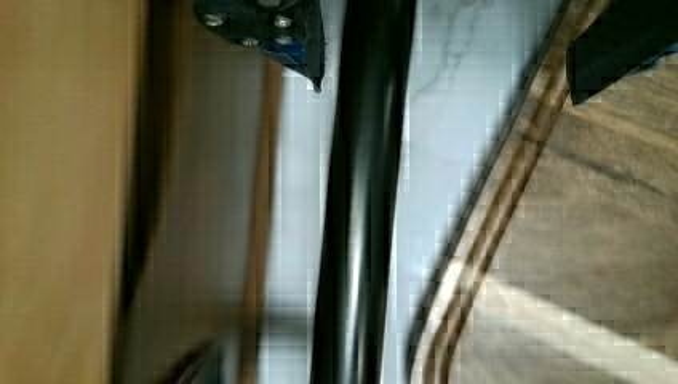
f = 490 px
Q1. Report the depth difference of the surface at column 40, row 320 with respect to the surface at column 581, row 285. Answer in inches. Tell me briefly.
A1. -3.8 inches.

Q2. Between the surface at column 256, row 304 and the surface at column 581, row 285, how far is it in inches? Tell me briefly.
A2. Best guess: 5.4 inches.

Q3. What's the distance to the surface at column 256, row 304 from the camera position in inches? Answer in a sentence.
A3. The depth is 8.6 inches.

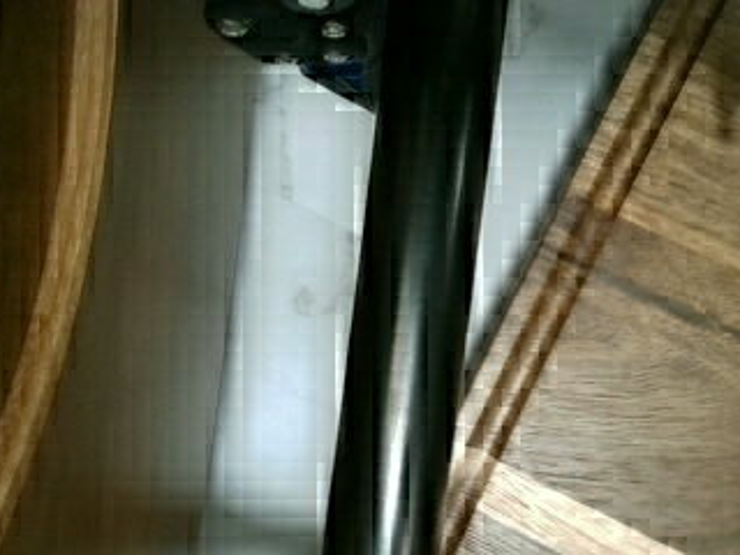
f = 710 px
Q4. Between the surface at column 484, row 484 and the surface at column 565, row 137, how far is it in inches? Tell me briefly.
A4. Best guess: 3.9 inches.

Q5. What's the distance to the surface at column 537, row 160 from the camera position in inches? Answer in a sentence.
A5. The depth is 7.9 inches.

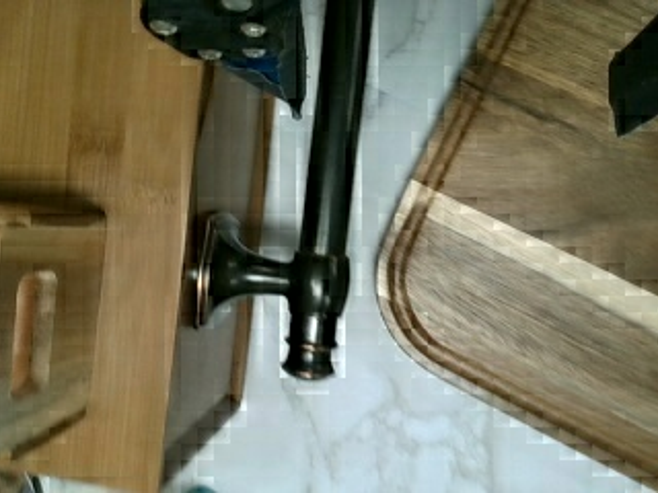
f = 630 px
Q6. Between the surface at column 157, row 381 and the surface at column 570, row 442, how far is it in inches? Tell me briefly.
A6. Best guess: 8.7 inches.

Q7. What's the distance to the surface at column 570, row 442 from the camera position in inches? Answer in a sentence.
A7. The depth is 13.2 inches.

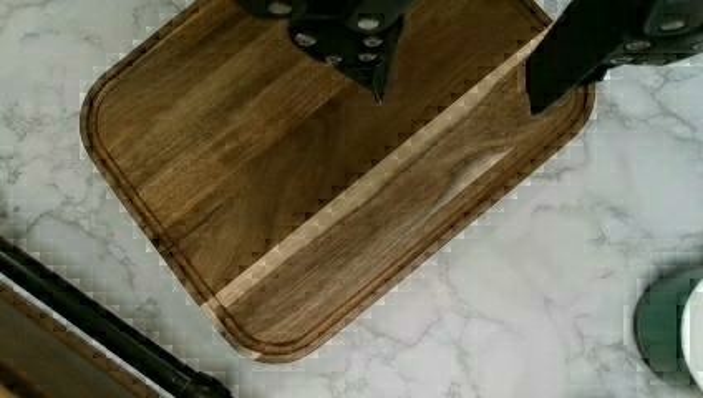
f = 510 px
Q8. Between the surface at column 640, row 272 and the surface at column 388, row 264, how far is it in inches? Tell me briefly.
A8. Best guess: 8.4 inches.

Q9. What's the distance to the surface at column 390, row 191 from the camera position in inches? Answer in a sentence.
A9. The depth is 17.3 inches.

